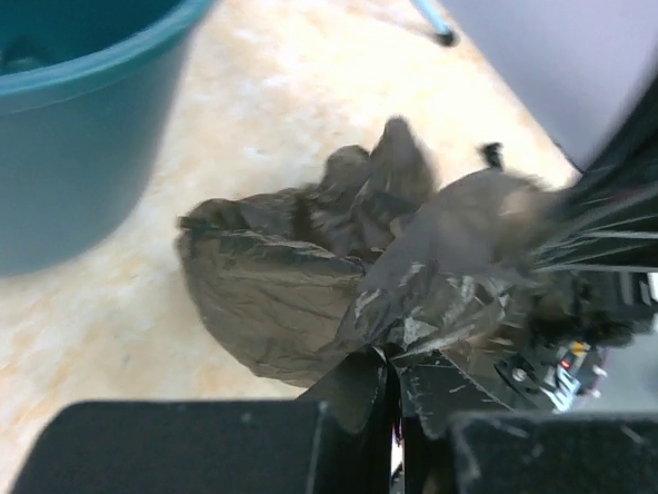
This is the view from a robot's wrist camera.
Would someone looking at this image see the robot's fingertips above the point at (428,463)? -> Yes.
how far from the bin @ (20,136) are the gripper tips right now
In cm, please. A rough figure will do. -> 14cm.
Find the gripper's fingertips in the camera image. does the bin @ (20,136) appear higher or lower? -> Higher.
